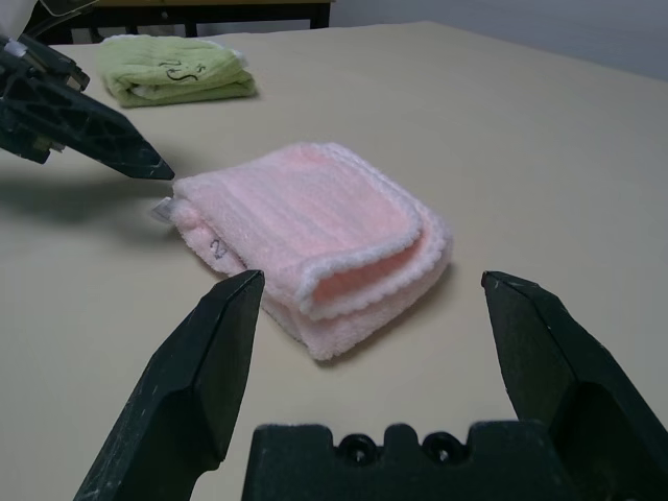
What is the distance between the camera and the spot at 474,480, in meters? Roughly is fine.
Looks like 0.06 m.
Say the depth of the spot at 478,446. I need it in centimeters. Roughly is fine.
Roughly 6 cm from the viewpoint.
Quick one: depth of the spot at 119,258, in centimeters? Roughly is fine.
Close to 25 cm.
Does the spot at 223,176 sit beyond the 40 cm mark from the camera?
nope
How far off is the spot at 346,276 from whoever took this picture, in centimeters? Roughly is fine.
I'd estimate 21 cm.
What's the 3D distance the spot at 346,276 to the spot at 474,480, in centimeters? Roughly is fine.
The distance is about 16 cm.
